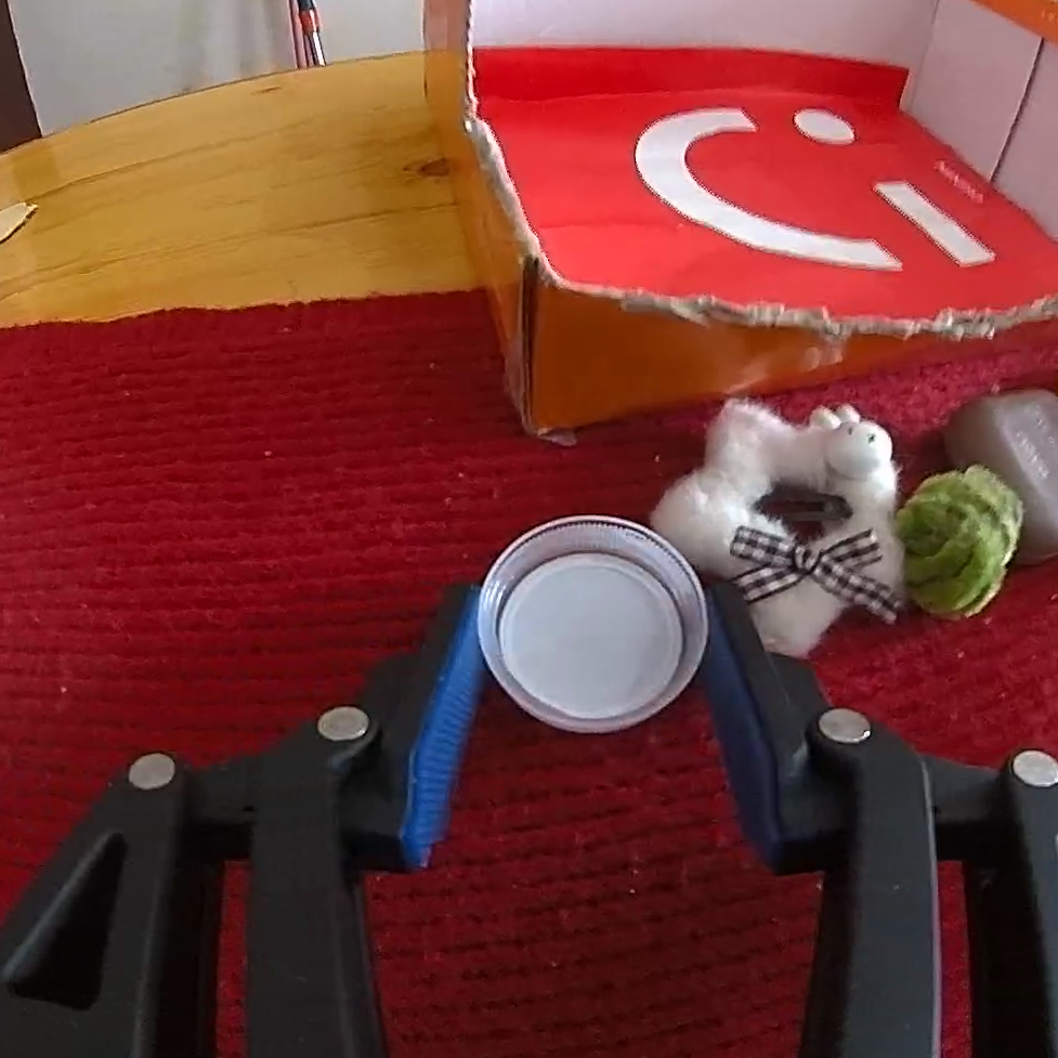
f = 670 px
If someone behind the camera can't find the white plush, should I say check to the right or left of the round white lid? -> right
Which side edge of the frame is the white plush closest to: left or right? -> right
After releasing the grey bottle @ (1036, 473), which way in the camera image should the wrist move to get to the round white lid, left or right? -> left
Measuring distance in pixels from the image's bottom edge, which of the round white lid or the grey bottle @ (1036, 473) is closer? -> the round white lid
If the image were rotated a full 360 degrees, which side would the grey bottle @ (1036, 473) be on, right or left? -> right
